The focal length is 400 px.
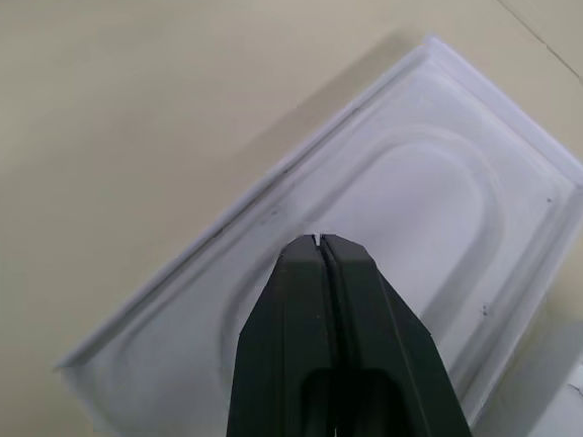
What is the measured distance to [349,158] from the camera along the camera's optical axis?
13.7cm

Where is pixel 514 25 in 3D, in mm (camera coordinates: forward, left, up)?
(192, -107, 93)

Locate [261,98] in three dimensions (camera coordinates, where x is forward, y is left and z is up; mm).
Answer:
(142, 11, 43)

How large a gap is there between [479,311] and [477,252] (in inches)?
0.81

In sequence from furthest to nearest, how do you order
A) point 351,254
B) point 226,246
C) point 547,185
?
point 547,185 → point 226,246 → point 351,254

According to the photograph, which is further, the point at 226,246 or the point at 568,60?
the point at 568,60

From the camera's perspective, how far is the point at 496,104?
16.1cm

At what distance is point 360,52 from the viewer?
163mm

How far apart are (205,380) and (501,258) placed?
0.104m

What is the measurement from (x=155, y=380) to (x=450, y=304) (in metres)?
0.088

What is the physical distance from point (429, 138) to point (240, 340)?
0.376 feet

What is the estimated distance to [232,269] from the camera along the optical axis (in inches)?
4.10

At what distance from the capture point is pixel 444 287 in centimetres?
12.6

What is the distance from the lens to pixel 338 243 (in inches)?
3.39

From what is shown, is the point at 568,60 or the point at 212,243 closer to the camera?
the point at 212,243

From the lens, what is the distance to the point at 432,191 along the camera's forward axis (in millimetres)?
140

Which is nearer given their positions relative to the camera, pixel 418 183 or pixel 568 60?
pixel 418 183

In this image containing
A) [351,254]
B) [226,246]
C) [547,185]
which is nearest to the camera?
[351,254]

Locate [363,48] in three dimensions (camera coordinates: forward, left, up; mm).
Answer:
(164, -30, 70)

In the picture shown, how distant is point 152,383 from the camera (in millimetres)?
89

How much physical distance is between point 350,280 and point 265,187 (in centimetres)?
6.2

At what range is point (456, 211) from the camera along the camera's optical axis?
0.140m

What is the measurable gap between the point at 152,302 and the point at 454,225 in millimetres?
100
